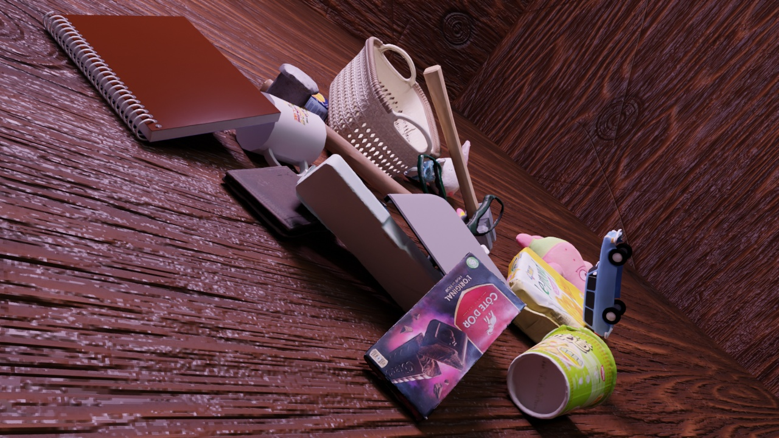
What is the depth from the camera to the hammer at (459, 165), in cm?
94.4
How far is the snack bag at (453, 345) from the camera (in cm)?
49.9
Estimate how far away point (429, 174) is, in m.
1.103
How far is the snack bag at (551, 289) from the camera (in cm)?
88.2
